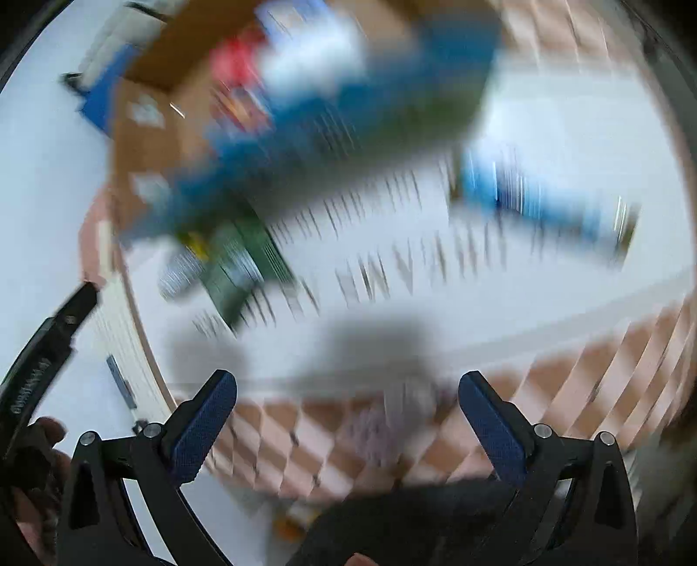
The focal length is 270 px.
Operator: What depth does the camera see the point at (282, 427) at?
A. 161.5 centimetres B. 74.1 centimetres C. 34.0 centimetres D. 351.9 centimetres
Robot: C
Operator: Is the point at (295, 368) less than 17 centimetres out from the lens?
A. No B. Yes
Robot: A
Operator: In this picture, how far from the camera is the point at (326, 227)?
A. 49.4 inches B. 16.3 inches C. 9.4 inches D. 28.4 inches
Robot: C
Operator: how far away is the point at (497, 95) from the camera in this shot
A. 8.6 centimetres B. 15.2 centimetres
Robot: B
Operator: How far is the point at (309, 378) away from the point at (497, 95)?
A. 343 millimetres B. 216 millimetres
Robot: A
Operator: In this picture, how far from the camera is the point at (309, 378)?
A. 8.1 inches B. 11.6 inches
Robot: B
